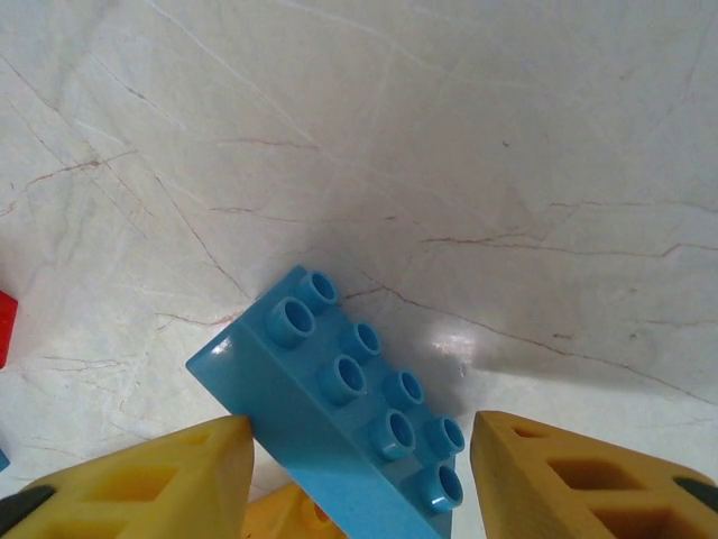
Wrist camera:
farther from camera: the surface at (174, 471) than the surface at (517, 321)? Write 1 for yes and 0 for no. 0
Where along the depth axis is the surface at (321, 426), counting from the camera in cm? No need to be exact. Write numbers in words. Nine centimetres.
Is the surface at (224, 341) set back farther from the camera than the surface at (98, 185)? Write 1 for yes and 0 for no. 0
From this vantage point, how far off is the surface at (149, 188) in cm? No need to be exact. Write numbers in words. Eleven centimetres.
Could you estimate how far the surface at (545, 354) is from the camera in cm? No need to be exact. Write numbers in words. Ten centimetres.
